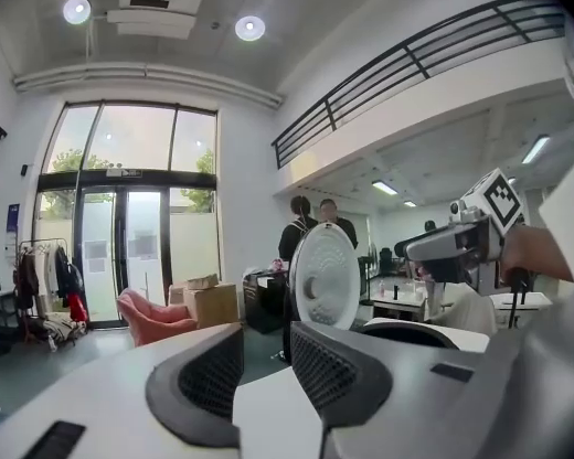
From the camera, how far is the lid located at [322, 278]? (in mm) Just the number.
348
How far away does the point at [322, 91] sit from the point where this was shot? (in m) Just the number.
2.70
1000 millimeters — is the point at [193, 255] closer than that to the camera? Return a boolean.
false
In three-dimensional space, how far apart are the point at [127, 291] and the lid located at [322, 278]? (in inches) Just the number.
76
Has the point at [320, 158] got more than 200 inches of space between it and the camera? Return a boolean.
false
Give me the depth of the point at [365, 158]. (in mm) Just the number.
2540
